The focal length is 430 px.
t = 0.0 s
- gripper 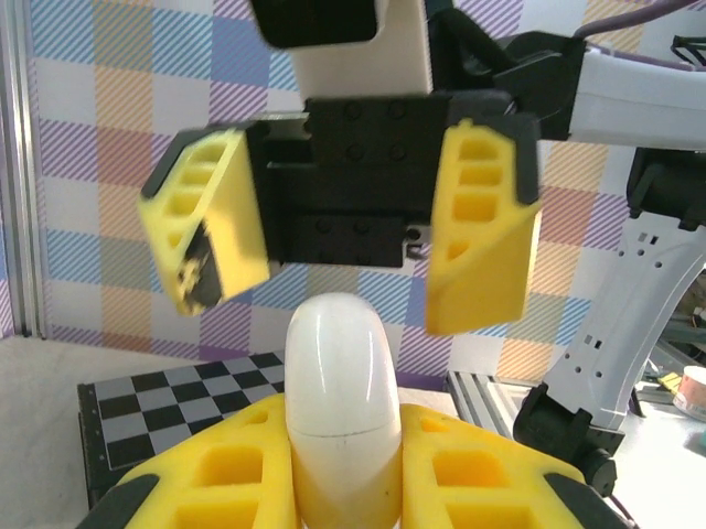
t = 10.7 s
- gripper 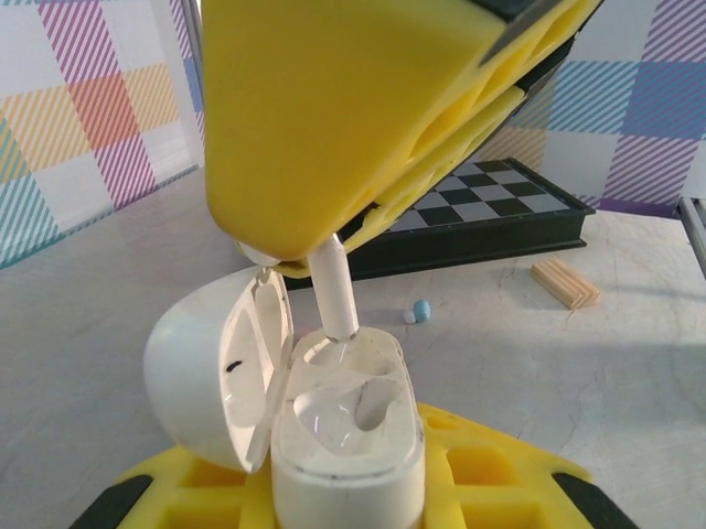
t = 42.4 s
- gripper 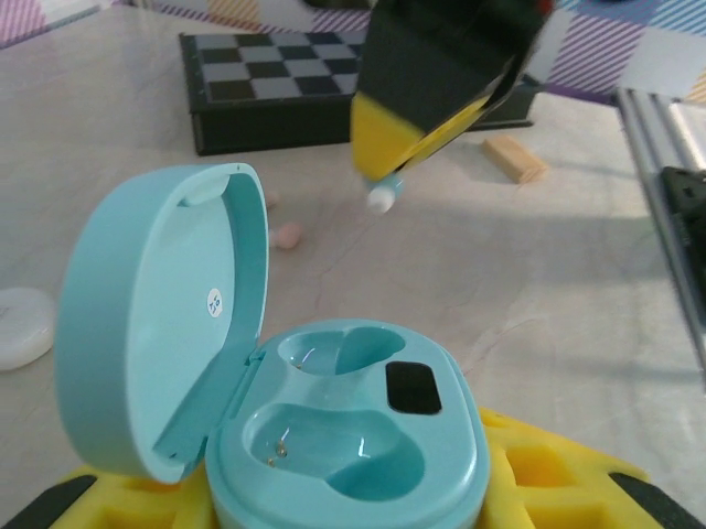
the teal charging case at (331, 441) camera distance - 0.063 m
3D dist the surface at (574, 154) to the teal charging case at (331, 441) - 0.465 m
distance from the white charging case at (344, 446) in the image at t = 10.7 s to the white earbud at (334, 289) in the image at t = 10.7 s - 0.022 m
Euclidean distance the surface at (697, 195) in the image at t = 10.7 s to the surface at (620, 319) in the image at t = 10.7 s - 0.319 m
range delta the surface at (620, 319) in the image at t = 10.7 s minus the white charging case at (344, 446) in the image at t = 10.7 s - 0.313 m
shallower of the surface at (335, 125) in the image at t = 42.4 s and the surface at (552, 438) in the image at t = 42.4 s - the surface at (552, 438) in the image at t = 42.4 s
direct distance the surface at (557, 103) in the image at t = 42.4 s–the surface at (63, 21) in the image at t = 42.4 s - 0.664 m
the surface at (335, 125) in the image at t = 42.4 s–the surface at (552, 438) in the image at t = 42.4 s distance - 0.373 m
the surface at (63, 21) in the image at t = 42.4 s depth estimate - 0.589 m
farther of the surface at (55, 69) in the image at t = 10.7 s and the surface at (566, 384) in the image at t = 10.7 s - the surface at (55, 69) in the image at t = 10.7 s
